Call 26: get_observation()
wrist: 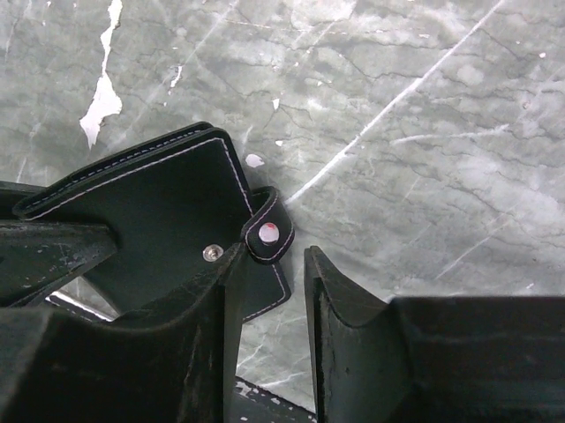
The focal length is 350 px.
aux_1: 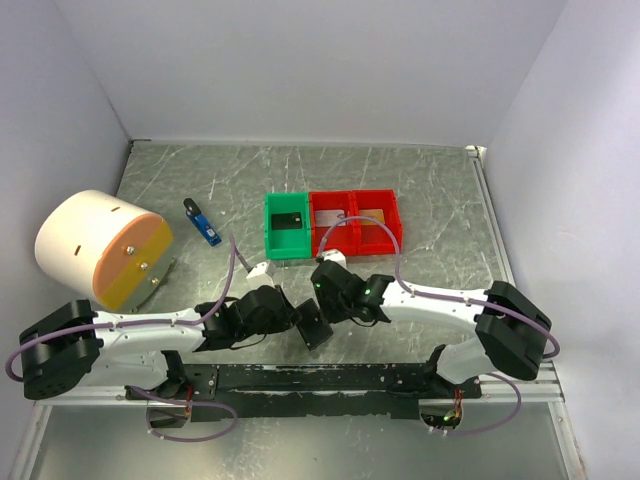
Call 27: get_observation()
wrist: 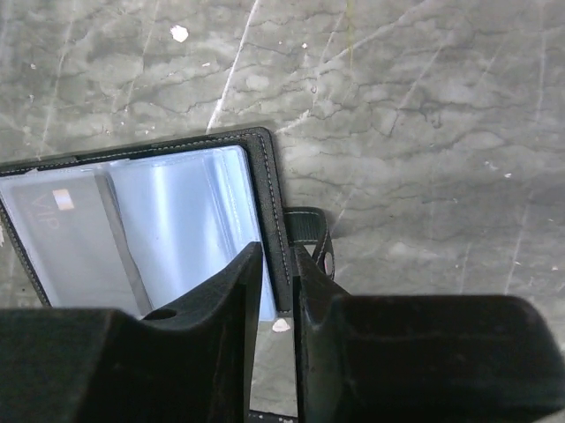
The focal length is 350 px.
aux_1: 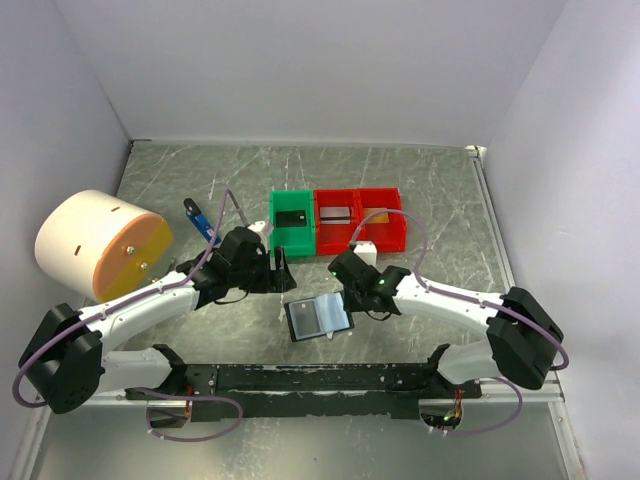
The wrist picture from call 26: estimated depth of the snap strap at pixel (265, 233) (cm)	15.0
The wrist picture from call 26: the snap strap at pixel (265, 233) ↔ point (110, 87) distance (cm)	10.5
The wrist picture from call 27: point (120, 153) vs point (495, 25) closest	point (495, 25)
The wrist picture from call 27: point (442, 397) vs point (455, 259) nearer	point (442, 397)
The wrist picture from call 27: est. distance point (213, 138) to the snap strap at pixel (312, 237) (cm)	6.8
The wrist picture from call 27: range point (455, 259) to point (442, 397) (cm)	16.2
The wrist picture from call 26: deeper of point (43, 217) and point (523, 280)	point (523, 280)
